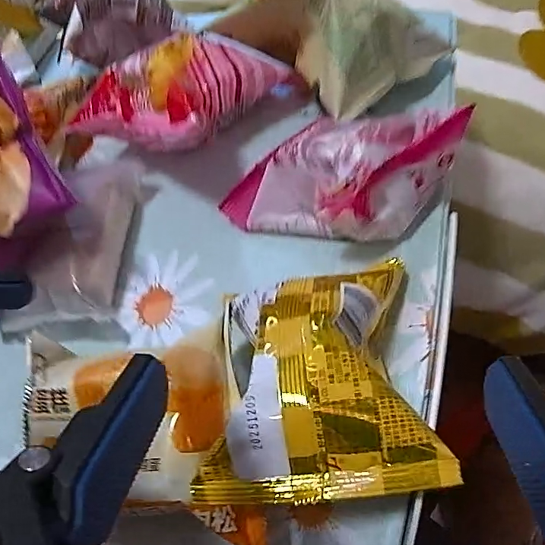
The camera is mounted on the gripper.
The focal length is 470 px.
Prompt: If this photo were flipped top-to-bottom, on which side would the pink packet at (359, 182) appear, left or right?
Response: Right.

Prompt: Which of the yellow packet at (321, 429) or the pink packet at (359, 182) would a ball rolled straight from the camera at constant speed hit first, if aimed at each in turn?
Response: The yellow packet.

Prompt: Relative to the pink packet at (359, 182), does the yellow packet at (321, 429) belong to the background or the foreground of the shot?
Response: The foreground.

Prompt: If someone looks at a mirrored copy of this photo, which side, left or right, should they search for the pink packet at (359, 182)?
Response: Left.

